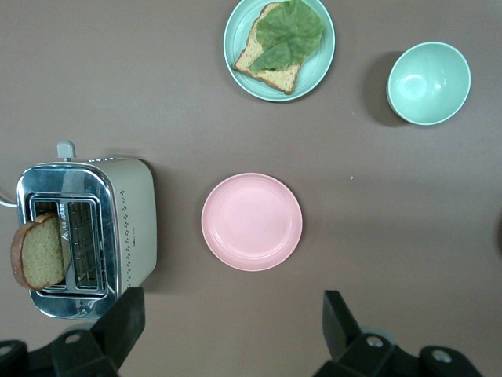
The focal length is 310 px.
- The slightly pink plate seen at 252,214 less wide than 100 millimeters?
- No
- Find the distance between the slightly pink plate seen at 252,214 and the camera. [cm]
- Roughly 61.4 centimeters
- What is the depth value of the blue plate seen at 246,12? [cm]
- Roughly 54.4 centimeters
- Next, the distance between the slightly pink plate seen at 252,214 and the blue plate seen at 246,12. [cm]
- Roughly 37.5 centimeters
